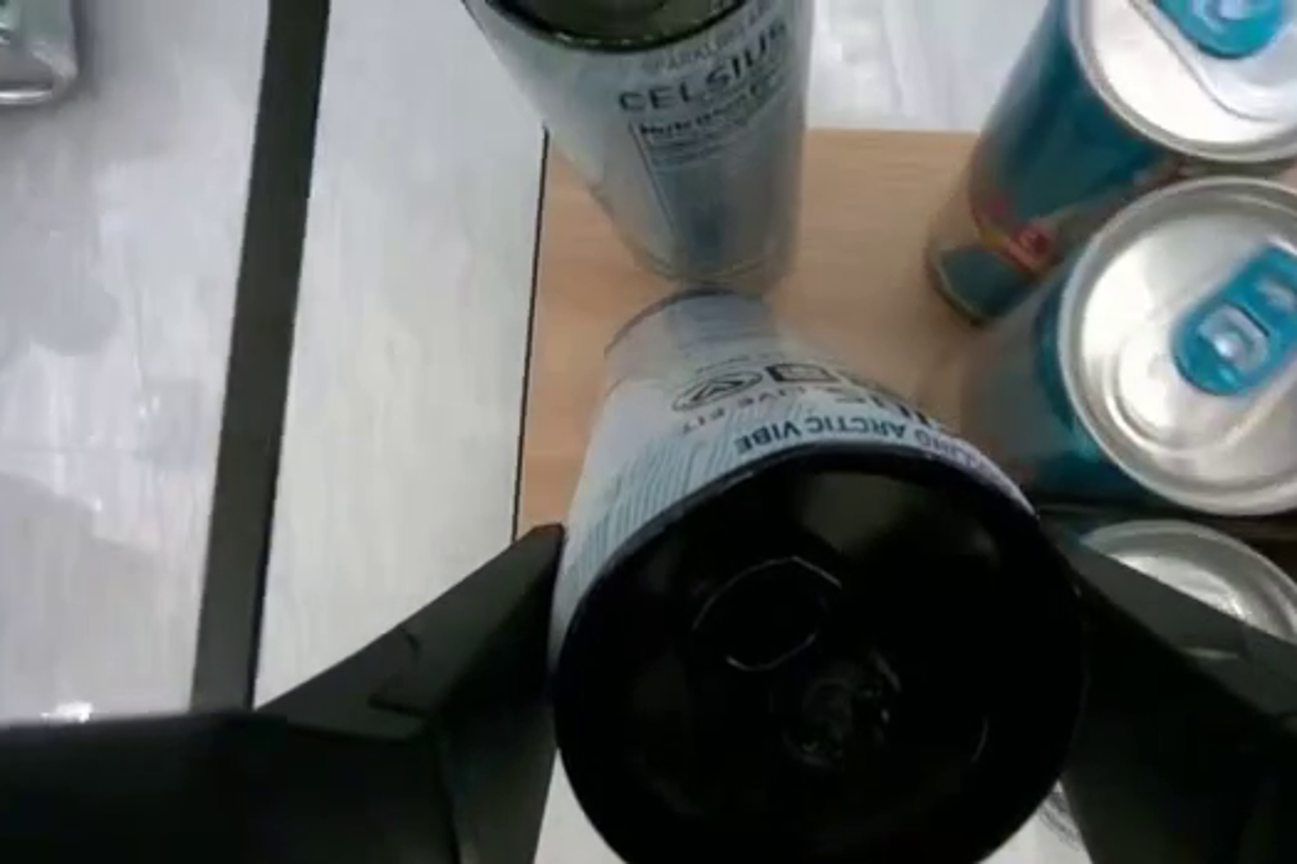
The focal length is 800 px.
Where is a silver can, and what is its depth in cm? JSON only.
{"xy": [1194, 380], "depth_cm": 12.3}
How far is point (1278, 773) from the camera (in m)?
0.06
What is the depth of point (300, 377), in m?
0.33
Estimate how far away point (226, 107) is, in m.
0.34
